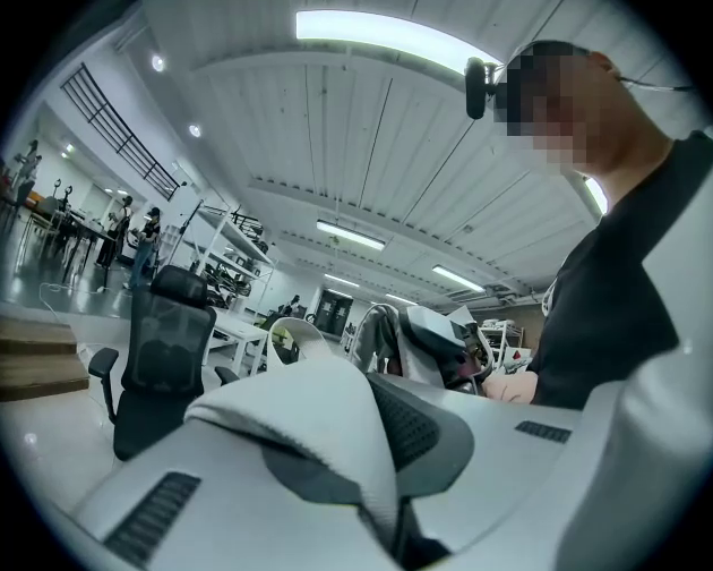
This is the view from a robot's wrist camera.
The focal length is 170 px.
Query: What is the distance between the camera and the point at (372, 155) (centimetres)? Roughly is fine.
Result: It's about 165cm away.
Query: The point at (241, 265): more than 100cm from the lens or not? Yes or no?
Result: Yes.
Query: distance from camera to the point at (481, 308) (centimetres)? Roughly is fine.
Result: Depth: 386cm.
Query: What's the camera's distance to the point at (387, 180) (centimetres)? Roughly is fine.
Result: Approximately 194cm.
